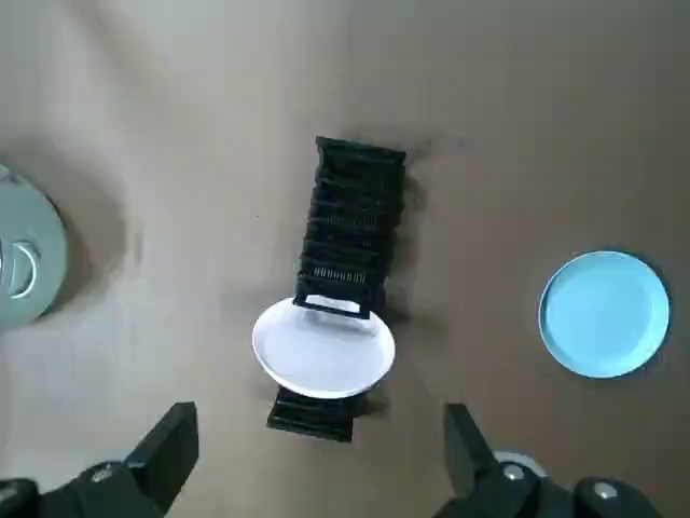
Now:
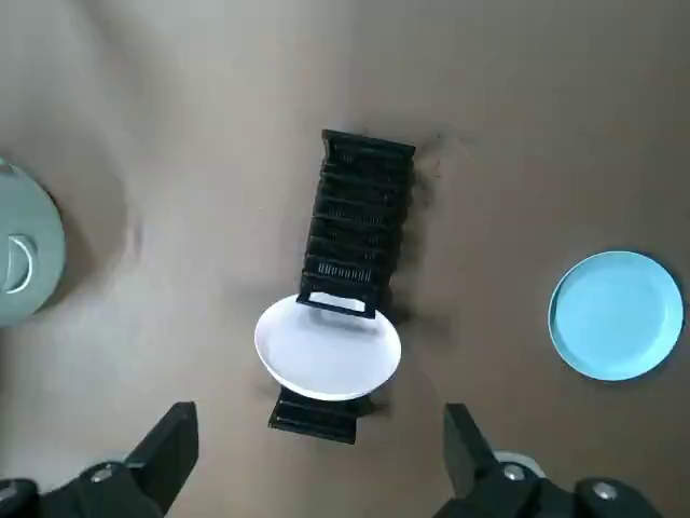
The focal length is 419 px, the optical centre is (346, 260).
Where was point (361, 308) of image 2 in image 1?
[356, 309]
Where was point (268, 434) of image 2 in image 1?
[267, 433]
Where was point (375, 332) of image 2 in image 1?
[370, 333]
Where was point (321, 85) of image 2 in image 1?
[315, 94]
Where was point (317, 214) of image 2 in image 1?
[312, 218]
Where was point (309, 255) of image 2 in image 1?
[305, 258]
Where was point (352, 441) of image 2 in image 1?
[348, 440]
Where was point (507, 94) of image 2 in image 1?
[495, 101]
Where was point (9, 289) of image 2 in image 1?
[13, 294]
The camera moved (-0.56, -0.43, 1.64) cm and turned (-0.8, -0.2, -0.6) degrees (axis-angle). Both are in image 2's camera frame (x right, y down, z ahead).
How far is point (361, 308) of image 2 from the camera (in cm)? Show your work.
Same point in image 1: (356, 309)
Lens distortion: small
Corrected for the turn = (356, 309) rotated by (0.8, 0.2, 0.6) degrees = (357, 303)
Disparity in y = 303 - 308 = -5 px, too small to triangulate
Depth by eye: about 57.4 cm
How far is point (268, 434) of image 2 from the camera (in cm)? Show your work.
Same point in image 1: (267, 433)
Lens distortion: small
Corrected for the turn = (267, 433) rotated by (0.8, 0.2, 0.6) degrees = (267, 425)
Disparity in y = 425 - 434 = -9 px, too small to triangulate
Depth by eye: about 64.1 cm
